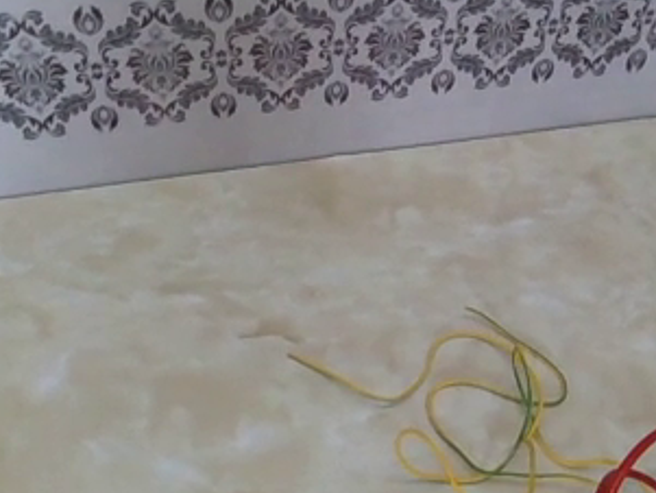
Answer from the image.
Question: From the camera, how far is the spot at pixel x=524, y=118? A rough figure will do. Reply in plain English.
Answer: 0.50 metres, roughly.

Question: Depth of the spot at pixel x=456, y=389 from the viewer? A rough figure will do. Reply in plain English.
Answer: Looks like 0.37 metres.

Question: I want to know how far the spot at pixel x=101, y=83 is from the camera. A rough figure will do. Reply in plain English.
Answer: Maybe 0.41 metres.

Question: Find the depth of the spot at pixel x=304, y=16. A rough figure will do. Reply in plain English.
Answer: That's 0.41 metres.

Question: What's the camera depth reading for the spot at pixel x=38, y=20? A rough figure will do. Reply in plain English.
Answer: Roughly 0.38 metres from the viewpoint.

